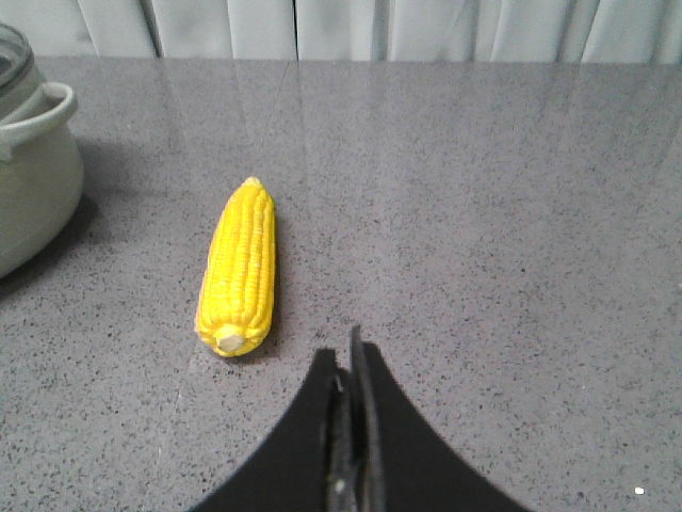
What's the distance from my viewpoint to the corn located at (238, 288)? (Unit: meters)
0.331 m

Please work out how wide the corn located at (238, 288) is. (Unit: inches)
1.8 in

